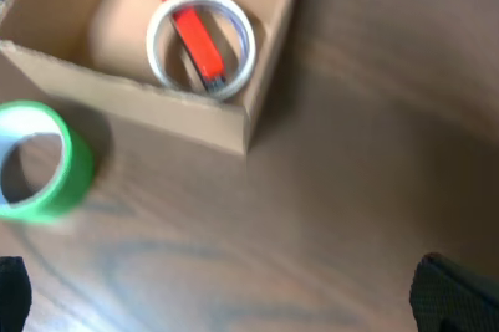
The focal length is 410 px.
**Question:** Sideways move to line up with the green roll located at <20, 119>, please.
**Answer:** left 16.4 centimetres

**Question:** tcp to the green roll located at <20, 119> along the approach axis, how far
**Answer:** 23.4 centimetres

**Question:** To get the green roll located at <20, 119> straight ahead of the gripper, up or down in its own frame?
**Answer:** down

